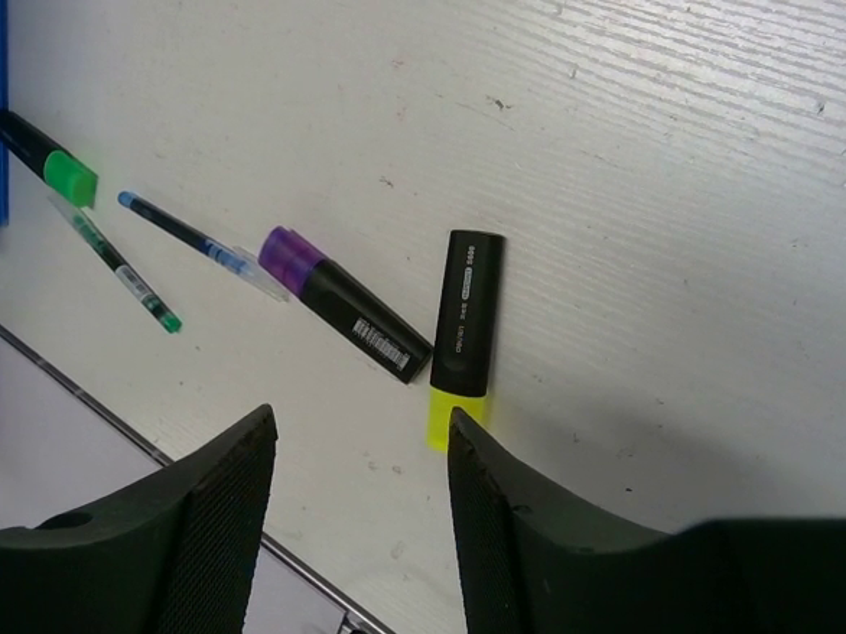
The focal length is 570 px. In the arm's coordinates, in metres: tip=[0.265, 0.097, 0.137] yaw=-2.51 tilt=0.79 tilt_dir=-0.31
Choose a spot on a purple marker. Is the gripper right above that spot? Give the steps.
Purple marker: at (324, 288)
Spot straight below the gripper: (516, 327)
Offset right in the image ≈ -0.096 m
Offset up in the image ≈ 0.012 m
Image right, in the arm's axes = (cos(yaw), sin(yaw)) = (cos(-2.51), sin(-2.51)) = (-0.807, -0.590)
Image up, in the arm's axes = (-sin(yaw), cos(yaw)) = (0.590, -0.807)
Move = offset right × image right + offset up × image up = -0.096 × (-0.807, -0.590) + 0.012 × (0.590, -0.807) = (0.085, 0.047) m
Target = tip + move = (0.265, 0.097) + (0.085, 0.047) = (0.350, 0.144) m
Length of the move = √(0.085² + 0.047²) = 0.097 m
Lined up (within 0.02 m)? 0.097 ≥ 0.02, so no
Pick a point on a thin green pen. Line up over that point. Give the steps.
Thin green pen: at (77, 220)
Spot straight below the gripper: (516, 327)
Offset right in the image ≈ -0.313 m
Offset up in the image ≈ 0.040 m
Image right, in the arm's axes = (cos(yaw), sin(yaw)) = (cos(-2.51), sin(-2.51)) = (-0.807, -0.590)
Image up, in the arm's axes = (-sin(yaw), cos(yaw)) = (0.590, -0.807)
Move = offset right × image right + offset up × image up = -0.313 × (-0.807, -0.590) + 0.040 × (0.590, -0.807) = (0.276, 0.152) m
Target = tip + move = (0.265, 0.097) + (0.276, 0.152) = (0.541, 0.249) m
Length of the move = √(0.276² + 0.152²) = 0.315 m
Already lined up (within 0.02 m)? 0.315 ≥ 0.02, so no
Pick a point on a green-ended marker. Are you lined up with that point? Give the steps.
Green-ended marker: at (39, 152)
Spot straight below the gripper: (516, 327)
Offset right in the image ≈ -0.332 m
Offset up in the image ≈ 0.084 m
Image right, in the arm's axes = (cos(yaw), sin(yaw)) = (cos(-2.51), sin(-2.51)) = (-0.807, -0.590)
Image up, in the arm's axes = (-sin(yaw), cos(yaw)) = (0.590, -0.807)
Move = offset right × image right + offset up × image up = -0.332 × (-0.807, -0.590) + 0.084 × (0.590, -0.807) = (0.317, 0.128) m
Target = tip + move = (0.265, 0.097) + (0.317, 0.128) = (0.582, 0.225) m
Length of the move = √(0.317² + 0.128²) = 0.342 m
Lined up (within 0.02 m)? 0.342 ≥ 0.02, so no
